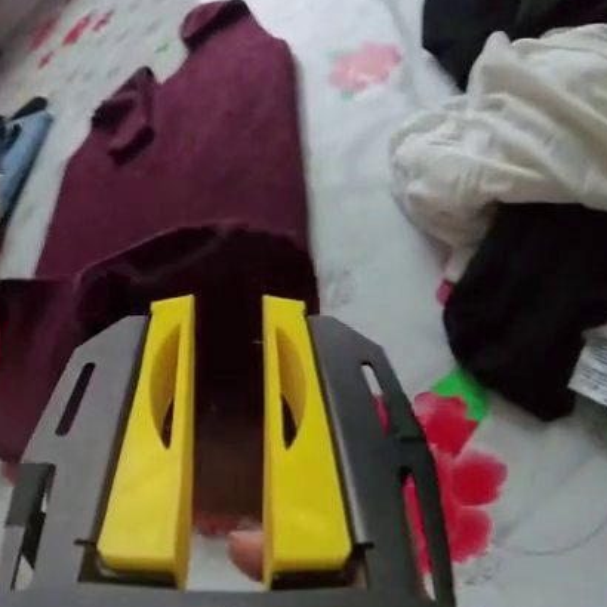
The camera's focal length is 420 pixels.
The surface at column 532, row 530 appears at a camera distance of 0.27 m.
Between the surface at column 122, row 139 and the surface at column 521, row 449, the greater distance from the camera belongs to the surface at column 122, row 139.
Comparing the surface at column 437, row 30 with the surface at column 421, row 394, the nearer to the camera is the surface at column 421, row 394.
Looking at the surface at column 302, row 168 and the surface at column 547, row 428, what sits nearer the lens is the surface at column 547, row 428.
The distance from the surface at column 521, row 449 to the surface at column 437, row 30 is 0.42 m.
